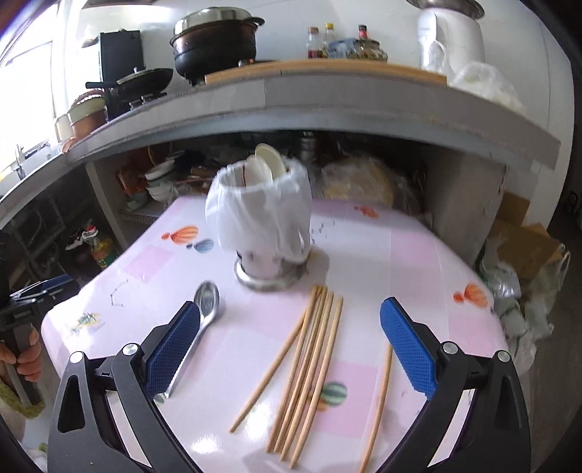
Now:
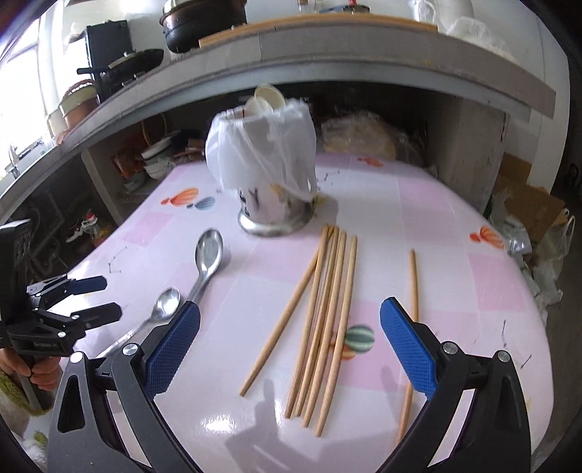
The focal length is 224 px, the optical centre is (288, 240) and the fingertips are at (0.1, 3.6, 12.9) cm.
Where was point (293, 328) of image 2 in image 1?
[277, 381]
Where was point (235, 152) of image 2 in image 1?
[232, 218]
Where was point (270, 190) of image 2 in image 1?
[265, 252]
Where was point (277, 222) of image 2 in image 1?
[270, 278]
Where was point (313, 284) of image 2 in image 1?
[298, 342]
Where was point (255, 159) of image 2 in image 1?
[251, 227]
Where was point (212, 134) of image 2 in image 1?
[212, 196]
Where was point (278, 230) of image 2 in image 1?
[271, 285]
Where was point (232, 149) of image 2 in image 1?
[230, 215]
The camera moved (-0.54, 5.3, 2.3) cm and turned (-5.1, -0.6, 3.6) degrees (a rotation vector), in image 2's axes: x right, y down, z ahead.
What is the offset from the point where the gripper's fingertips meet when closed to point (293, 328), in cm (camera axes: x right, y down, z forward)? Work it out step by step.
Match in image 1: (277, 381)
Lens distortion: too large to triangulate
Estimated depth: about 21.0 cm
Right of the camera: about 0.5 cm
Down from the camera: about 8.7 cm
From the fingertips = (right, down, depth) - fingertips = (0.5, 8.7, 21.0) - (0.1, 3.6, 12.9) = (0.4, 5.1, 8.1) cm
Is that point where the fingertips would close? no
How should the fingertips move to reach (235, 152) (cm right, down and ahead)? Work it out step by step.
Match in image 1: (232, 218)
Lens distortion: too large to triangulate
Estimated depth: about 22.7 cm
Right of the camera: about -5.8 cm
Down from the camera: about -9.6 cm
From the fingertips = (right, down, depth) - fingertips = (-5.8, -9.6, 22.7) - (0.1, 3.6, 12.9) = (-5.9, -13.2, 9.8) cm
Is that point where the fingertips would close? no
